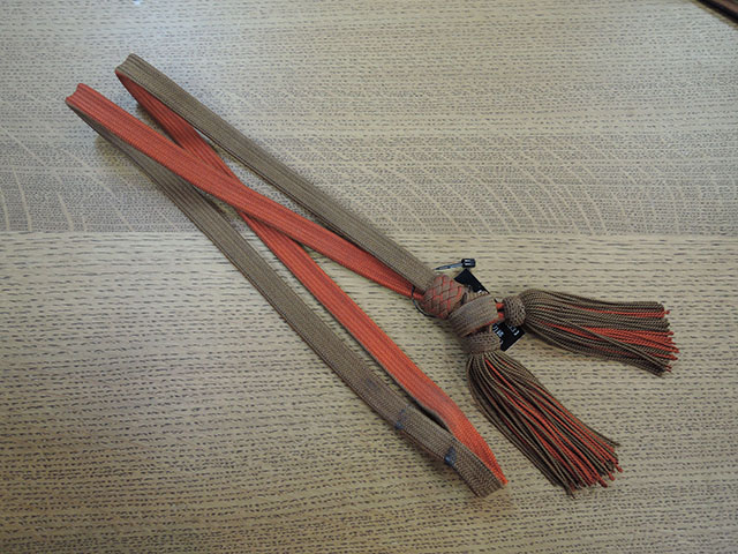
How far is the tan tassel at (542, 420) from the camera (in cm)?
21.5
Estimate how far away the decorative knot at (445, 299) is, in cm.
23.8
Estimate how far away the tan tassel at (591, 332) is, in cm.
23.2
